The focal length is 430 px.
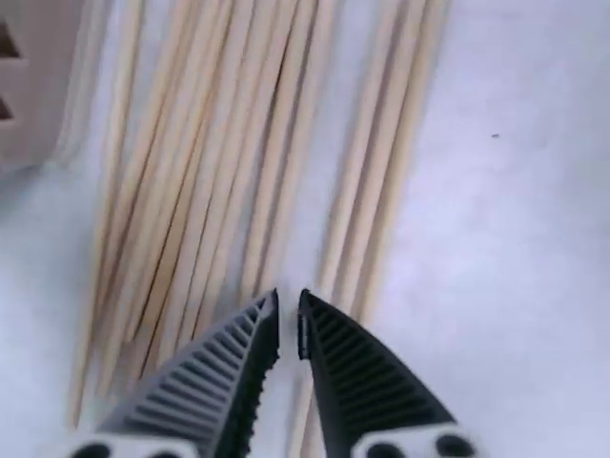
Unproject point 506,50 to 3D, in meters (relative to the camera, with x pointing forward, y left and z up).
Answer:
(0.126, -0.059, 0.053)

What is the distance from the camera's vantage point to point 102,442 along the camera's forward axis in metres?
0.073

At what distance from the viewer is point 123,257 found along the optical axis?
0.520 feet

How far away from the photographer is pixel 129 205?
0.499 feet

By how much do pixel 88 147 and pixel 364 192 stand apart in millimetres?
95

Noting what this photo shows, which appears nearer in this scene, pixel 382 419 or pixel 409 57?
pixel 382 419

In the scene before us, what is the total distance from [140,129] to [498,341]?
14.5cm

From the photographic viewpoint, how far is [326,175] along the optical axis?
143 millimetres

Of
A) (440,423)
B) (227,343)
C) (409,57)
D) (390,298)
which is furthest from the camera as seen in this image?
(390,298)

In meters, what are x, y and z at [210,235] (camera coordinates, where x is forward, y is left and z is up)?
(0.153, 0.034, -0.002)

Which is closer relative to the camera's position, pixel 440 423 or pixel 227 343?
pixel 440 423

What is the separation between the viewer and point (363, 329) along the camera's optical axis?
11.1 centimetres

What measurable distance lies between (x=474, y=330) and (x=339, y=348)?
0.247 feet

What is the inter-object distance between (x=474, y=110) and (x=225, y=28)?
0.080 m

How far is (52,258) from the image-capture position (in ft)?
0.533

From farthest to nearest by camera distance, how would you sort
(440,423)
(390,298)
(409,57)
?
1. (390,298)
2. (409,57)
3. (440,423)

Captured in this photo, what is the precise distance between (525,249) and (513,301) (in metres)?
0.020

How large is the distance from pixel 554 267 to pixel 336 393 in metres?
0.098

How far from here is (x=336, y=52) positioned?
13.1 cm

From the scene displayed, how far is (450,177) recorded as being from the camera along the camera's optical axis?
0.140m

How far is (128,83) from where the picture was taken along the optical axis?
5.45 inches

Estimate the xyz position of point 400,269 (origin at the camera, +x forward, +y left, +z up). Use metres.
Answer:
(0.152, -0.034, -0.014)
